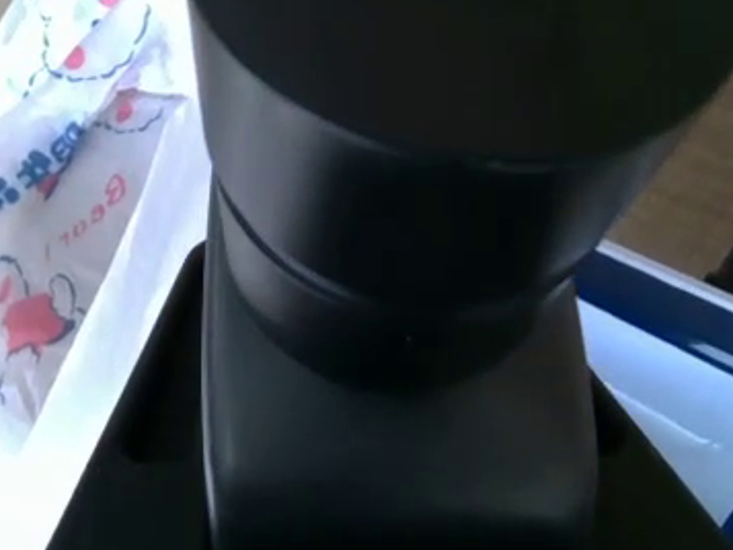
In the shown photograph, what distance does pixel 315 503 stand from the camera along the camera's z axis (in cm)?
6.5

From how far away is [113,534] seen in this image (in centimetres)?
7.0

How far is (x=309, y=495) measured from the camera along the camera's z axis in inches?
2.57

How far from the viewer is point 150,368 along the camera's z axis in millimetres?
89

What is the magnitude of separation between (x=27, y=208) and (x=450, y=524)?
1.286 feet

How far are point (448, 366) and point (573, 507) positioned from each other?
0.064 ft

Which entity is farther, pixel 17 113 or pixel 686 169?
pixel 17 113

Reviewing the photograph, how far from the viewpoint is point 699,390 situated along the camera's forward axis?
147 millimetres

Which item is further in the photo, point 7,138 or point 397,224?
point 7,138

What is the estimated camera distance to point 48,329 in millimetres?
358

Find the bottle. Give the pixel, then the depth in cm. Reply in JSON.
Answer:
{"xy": [397, 273], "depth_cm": 5.0}

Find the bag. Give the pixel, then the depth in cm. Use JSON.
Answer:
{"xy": [27, 189], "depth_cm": 38.4}

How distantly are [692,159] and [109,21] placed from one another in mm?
287

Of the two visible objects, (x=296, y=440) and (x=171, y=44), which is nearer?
(x=296, y=440)

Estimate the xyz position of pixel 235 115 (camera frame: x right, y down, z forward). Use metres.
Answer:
(-0.009, -0.011, 0.044)

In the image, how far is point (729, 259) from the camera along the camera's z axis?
0.685 ft

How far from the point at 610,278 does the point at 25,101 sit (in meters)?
0.331

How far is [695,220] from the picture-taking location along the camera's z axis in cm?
22.0

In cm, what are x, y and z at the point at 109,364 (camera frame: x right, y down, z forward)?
(-7.8, 2.7, 19.7)
